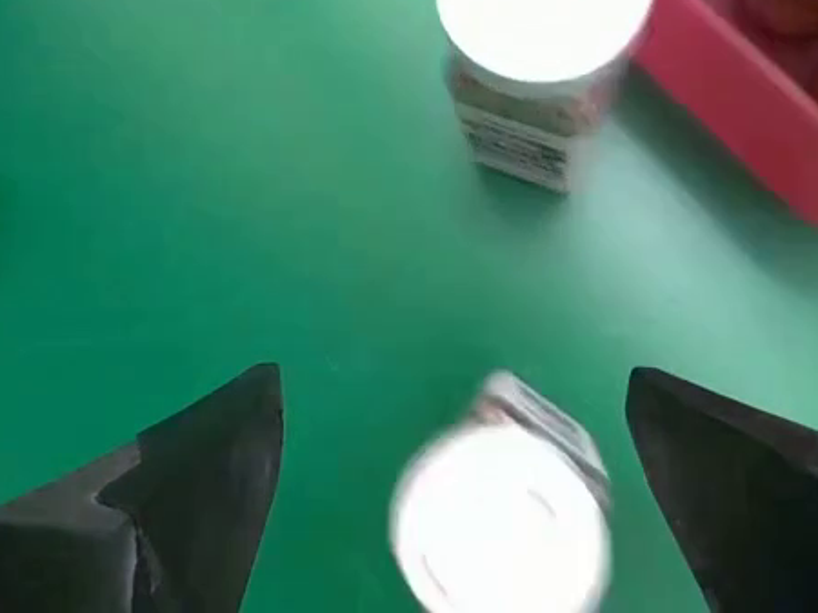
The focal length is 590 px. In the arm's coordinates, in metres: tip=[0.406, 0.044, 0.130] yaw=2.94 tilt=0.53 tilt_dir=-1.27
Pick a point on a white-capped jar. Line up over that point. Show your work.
White-capped jar: at (544, 15)
Spot straight below the gripper: (517, 366)
Offset right in the picture ~ 0.016 m
Offset up in the picture ~ 0.080 m
Picture right, in the arm's axes = (cos(yaw), sin(yaw)) = (cos(2.94), sin(2.94)) = (-0.980, 0.200)
Picture up, in the arm's axes = (-sin(yaw), cos(yaw)) = (-0.200, -0.980)
Move = offset right * picture right + offset up * picture up = 0.016 * (-0.980, 0.200) + 0.080 * (-0.200, -0.980) = (-0.032, -0.075) m
New position = tip + move = (0.406, 0.044) + (-0.032, -0.075) = (0.374, -0.031) m
Distance to move = sqrt((-0.032)**2 + (-0.075)**2) = 0.082 m
Lined up before moving (within 0.02 m)? 0.082 >= 0.02, so no
